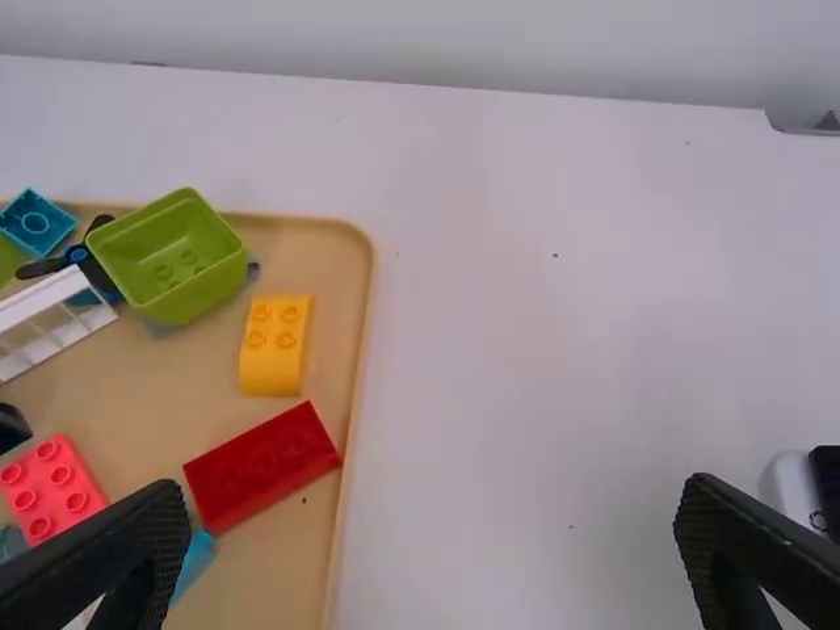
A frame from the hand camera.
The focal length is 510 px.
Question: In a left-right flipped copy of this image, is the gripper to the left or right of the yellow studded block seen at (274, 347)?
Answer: Left.

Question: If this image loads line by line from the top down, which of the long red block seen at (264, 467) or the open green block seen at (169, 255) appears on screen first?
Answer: The open green block.

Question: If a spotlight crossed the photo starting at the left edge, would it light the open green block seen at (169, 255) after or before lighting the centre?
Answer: Before.

